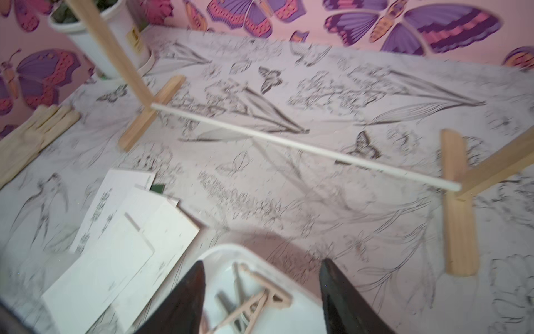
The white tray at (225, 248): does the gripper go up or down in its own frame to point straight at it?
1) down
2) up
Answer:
1
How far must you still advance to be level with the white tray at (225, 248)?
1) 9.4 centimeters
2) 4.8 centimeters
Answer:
1
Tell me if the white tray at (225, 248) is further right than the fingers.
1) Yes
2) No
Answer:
2
